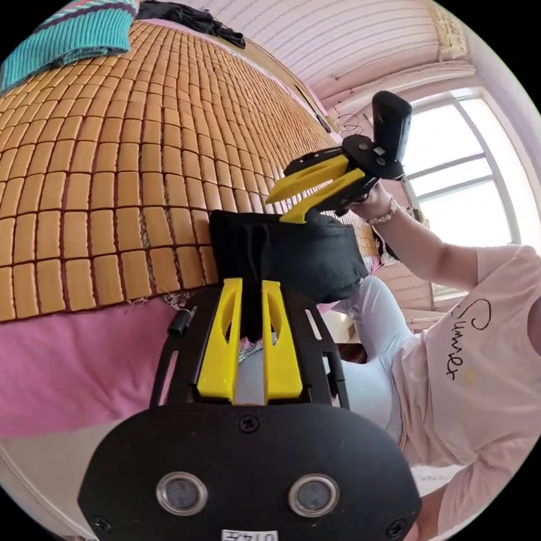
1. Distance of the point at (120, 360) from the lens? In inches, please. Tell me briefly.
The depth of the point at (120, 360) is 4 in.
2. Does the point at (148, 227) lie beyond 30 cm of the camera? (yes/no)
No
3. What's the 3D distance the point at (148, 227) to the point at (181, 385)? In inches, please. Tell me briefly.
Measured in 3D, the distance from the point at (148, 227) to the point at (181, 385) is 5 in.
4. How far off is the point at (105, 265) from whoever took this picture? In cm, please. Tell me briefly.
From where the picture was taken, the point at (105, 265) is about 10 cm away.
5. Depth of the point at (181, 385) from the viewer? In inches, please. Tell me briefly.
The point at (181, 385) appears at a camera distance of 2 in.
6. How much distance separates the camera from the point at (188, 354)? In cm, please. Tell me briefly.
The point at (188, 354) lies at roughly 7 cm from the camera.
